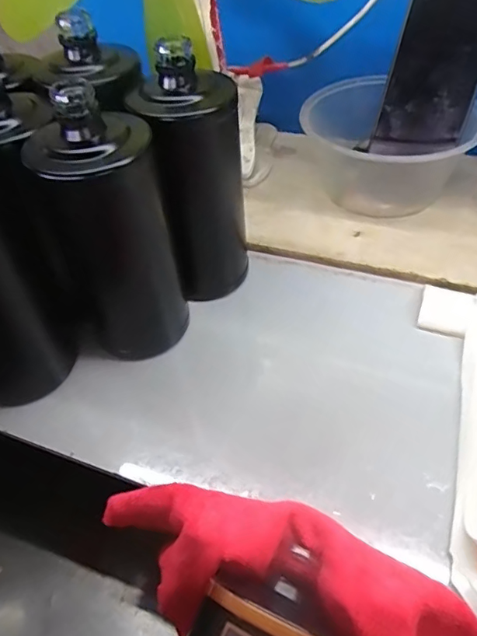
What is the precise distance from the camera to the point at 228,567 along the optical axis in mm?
270

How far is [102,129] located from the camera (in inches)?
11.75

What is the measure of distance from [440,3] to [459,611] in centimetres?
43.8

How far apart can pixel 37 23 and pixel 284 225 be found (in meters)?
0.28

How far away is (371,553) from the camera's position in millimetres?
264

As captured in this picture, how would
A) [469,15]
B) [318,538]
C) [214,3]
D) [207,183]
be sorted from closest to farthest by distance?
[318,538]
[207,183]
[469,15]
[214,3]

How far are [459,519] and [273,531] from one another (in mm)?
113

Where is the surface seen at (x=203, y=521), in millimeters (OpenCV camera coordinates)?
(-19, 114, 280)

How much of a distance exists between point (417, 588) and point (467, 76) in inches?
15.61

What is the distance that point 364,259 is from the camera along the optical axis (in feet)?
1.48

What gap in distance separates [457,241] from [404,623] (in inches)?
13.04

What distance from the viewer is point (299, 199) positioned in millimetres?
518

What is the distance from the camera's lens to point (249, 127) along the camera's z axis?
0.54m

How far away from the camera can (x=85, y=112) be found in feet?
0.94

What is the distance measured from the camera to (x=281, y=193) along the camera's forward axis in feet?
1.74

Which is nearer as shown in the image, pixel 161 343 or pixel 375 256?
pixel 161 343

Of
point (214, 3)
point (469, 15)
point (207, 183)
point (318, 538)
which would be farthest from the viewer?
point (214, 3)

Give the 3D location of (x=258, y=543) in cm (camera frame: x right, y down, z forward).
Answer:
(1.1, 12.5, 27.6)

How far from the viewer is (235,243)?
1.387 ft

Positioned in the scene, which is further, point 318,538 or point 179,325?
point 179,325

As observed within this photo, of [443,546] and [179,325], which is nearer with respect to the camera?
[443,546]

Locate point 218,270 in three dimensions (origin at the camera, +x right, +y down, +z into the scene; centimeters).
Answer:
(-1.7, -4.0, 42.8)

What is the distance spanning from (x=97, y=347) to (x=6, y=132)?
17.2 cm
